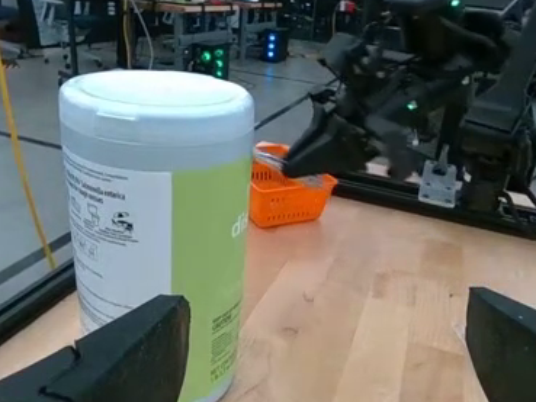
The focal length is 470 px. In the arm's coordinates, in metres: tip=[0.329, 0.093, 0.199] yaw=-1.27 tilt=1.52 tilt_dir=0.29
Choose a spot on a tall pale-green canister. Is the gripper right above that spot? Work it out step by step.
Tall pale-green canister: at (156, 245)
Spot straight below the gripper: below the picture
Gap right in the picture ≈ -0.072 m
Gap up in the picture ≈ 0.132 m
Picture right, in the arm's axes = (cos(yaw), sin(yaw)) = (cos(-1.27), sin(-1.27)) = (0.296, -0.955)
Picture up, in the arm's axes = (-sin(yaw), cos(yaw)) = (0.955, 0.296)
Move = gap right × picture right + gap up × picture up = -0.072 × (0.296, -0.955) + 0.132 × (0.955, 0.296) = (0.105, 0.108) m
New position = tip + move = (0.329, 0.093) + (0.105, 0.108) = (0.434, 0.201) m
Distance to move = √(0.105² + 0.108²) = 0.151 m
Lined up (within 0.02 m)? 0.151 ≥ 0.02, so no
